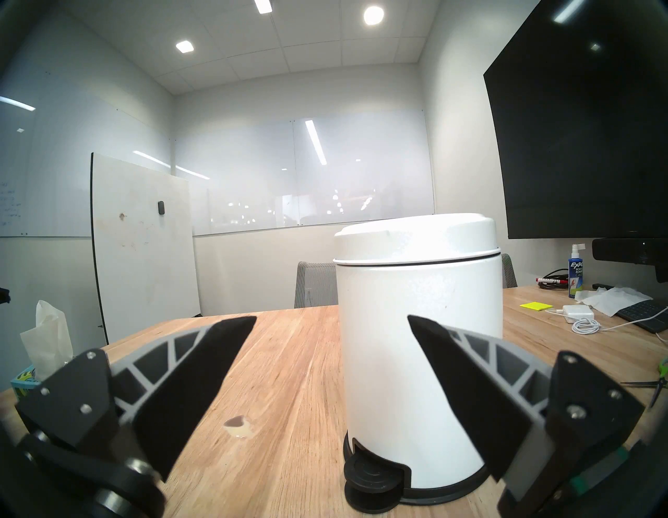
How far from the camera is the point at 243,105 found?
285.6 cm

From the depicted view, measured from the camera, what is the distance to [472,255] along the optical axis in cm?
18.9

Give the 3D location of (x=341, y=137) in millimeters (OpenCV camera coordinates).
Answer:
(126, -1284, 2788)

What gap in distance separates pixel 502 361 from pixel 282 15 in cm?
286.1

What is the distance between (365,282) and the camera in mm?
212

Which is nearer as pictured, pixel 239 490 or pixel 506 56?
pixel 239 490

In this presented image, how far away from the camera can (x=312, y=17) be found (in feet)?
6.504

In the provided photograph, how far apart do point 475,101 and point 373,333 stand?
208.8 centimetres

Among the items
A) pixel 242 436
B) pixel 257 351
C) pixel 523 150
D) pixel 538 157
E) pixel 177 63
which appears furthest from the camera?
pixel 177 63

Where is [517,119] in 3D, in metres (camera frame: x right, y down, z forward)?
(0.901, -0.640, 1.066)

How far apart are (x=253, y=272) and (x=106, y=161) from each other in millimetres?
1738

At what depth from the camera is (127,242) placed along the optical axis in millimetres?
1848

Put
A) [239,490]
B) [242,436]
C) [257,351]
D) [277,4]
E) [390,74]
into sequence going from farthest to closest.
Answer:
[390,74] → [277,4] → [257,351] → [242,436] → [239,490]

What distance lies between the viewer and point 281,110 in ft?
9.279

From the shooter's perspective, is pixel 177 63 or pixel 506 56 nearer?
pixel 506 56

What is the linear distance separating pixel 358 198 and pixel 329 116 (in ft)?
3.274

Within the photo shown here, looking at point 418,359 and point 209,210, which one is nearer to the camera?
point 418,359

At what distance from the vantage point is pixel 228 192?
9.461 ft

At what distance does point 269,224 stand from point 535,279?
2.460 m

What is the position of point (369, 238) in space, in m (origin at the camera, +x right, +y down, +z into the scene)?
(0.032, -0.012, 0.208)

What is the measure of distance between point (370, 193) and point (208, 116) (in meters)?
2.168

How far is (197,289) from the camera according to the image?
109.08 inches

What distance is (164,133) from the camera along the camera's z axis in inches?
107.80
